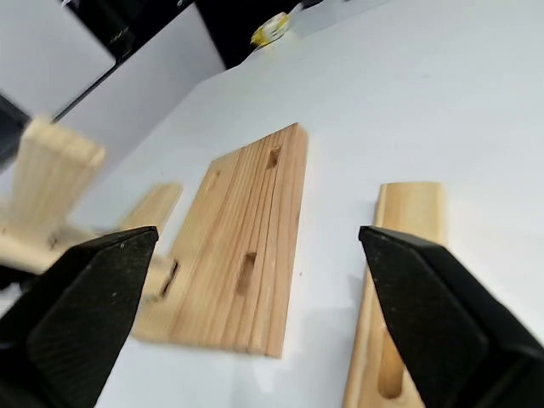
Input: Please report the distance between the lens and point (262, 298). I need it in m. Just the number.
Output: 0.169
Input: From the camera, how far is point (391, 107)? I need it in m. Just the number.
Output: 0.249
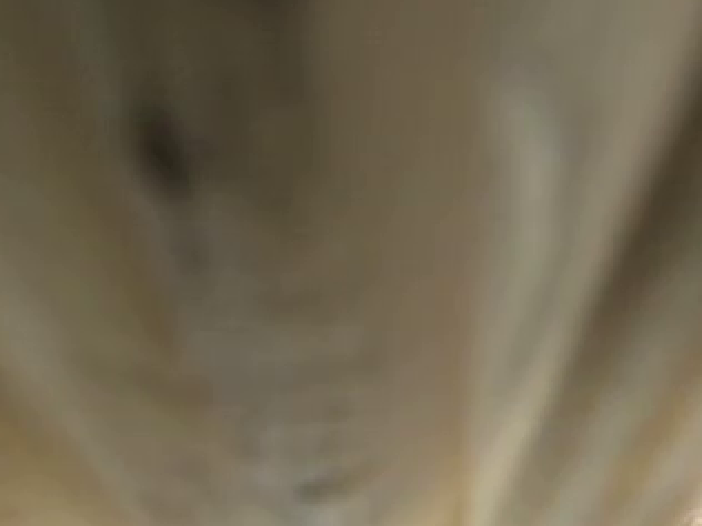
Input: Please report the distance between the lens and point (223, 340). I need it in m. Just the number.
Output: 0.056
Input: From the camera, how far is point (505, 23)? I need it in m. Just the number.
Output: 0.050
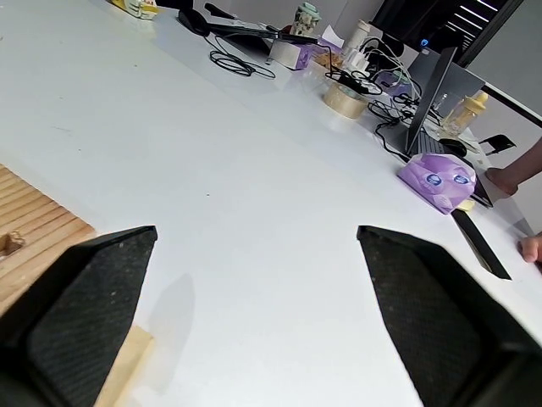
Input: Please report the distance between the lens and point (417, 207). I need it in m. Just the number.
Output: 0.459
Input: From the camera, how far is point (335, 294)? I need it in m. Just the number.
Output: 0.242
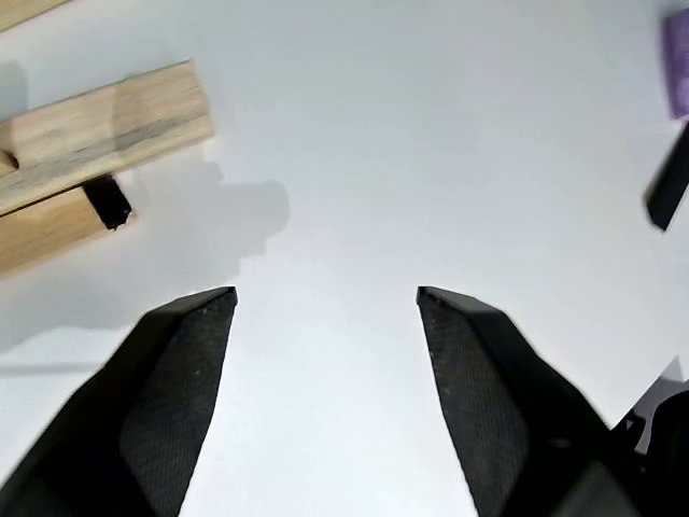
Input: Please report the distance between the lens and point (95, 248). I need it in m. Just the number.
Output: 0.174
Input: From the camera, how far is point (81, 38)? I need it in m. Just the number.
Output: 0.172
